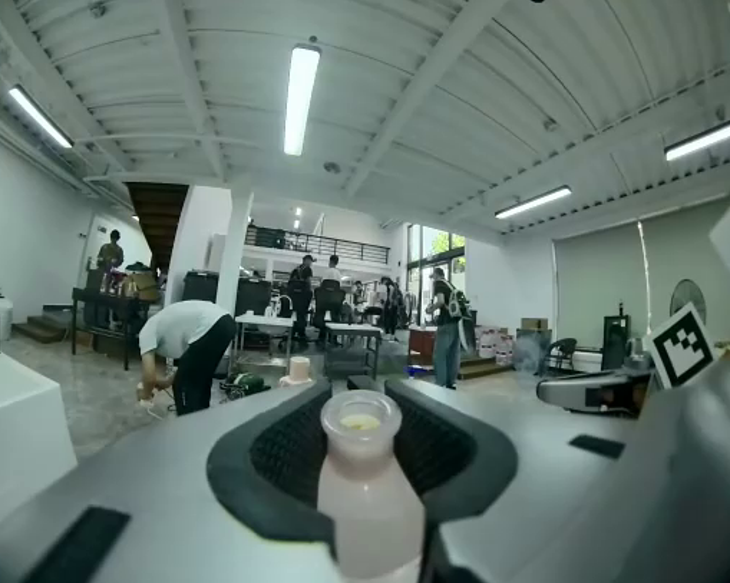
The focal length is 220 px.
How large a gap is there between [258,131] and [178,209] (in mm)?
2318

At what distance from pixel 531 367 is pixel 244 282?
529.3cm

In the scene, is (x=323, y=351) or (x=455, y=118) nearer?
(x=455, y=118)

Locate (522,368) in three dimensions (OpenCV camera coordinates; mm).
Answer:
(3131, 1591, 3727)

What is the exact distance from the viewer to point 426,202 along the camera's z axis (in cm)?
361.7

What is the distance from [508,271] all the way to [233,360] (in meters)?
5.682

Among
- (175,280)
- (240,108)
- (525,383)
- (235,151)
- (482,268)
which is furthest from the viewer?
(482,268)

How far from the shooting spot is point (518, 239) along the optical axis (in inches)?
170.69

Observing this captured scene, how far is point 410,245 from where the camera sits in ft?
21.347

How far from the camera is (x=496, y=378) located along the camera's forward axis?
3.359 metres

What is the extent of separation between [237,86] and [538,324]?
605.2cm

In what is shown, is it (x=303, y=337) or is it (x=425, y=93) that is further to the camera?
(x=303, y=337)

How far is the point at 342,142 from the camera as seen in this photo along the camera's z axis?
2224mm

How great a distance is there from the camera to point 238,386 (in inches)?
75.51

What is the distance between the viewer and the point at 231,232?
2.682 meters

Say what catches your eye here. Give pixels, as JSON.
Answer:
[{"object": "pale bottle", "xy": [365, 490]}]

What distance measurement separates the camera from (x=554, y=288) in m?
3.649

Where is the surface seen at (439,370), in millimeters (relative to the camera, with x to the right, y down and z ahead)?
(1012, 1083, 2824)
